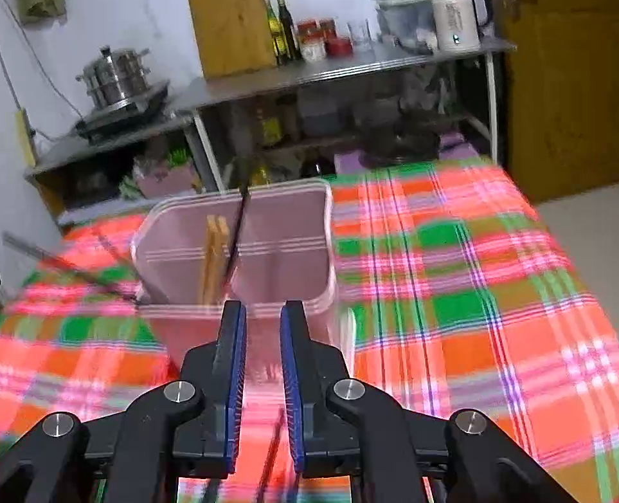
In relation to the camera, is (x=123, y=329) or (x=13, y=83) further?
(x=13, y=83)

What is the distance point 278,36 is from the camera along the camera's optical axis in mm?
1375

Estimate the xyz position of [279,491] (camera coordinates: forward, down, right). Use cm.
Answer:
(23.9, 16.8, -1.5)

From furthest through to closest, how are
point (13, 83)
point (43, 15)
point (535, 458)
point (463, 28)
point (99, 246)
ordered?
1. point (43, 15)
2. point (13, 83)
3. point (463, 28)
4. point (99, 246)
5. point (535, 458)

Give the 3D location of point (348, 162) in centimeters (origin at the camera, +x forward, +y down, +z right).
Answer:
(148.1, -33.6, 15.3)

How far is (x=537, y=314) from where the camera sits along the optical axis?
0.302 meters

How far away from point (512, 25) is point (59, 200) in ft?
6.077

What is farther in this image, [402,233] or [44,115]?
[44,115]

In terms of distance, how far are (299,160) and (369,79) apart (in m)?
0.455

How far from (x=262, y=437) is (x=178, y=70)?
1.588m

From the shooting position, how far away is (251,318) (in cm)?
24.6

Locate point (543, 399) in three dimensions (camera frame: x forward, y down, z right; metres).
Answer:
(0.241, 0.112, 0.175)

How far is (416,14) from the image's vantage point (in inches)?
46.78

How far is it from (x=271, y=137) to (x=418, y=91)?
0.622m

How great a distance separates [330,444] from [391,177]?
52.8 centimetres

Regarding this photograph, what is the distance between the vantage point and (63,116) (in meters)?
1.428

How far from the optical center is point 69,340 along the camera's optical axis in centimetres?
38.9

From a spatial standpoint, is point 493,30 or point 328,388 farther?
point 493,30

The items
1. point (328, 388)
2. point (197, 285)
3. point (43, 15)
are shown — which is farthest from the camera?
point (43, 15)

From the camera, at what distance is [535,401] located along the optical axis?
243 mm

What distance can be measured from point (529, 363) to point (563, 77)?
141.5 cm

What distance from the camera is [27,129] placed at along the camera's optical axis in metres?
1.152

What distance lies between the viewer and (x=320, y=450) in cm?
6.9
